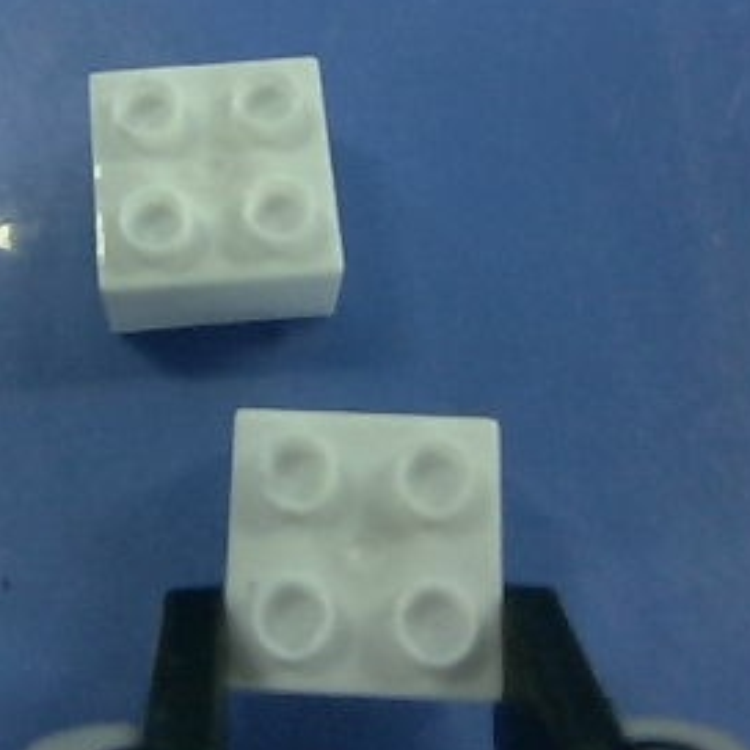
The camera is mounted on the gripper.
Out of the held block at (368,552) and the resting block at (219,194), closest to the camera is the held block.
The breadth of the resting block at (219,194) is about 3.1 cm.
